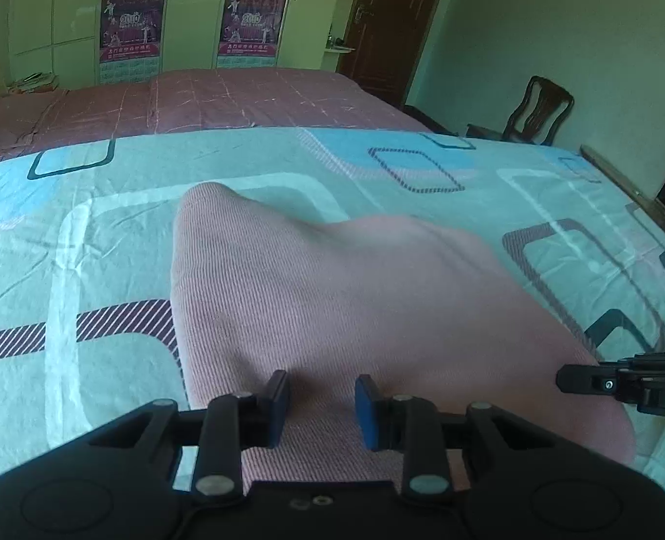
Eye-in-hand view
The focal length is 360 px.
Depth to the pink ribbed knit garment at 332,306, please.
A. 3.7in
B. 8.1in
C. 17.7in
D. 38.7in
B
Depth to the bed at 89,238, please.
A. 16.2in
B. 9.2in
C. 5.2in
B
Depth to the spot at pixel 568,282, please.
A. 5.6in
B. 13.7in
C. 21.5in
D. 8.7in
B
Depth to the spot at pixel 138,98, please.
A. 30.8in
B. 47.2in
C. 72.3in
B
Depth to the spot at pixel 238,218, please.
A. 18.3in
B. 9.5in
B
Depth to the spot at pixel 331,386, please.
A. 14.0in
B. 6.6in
B
